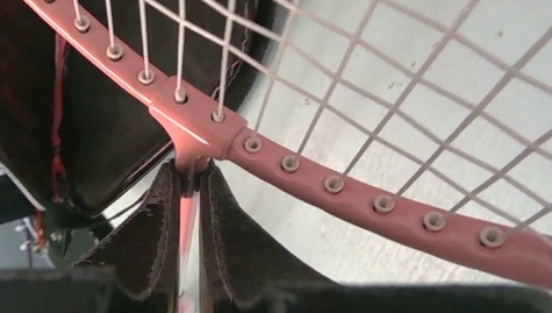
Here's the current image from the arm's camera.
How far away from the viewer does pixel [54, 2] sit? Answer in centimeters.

11.4 centimeters

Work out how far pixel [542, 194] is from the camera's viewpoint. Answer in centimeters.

24.4 centimeters

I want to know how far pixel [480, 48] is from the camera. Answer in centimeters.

24.3 centimeters

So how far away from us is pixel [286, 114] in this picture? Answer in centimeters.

33.0 centimeters

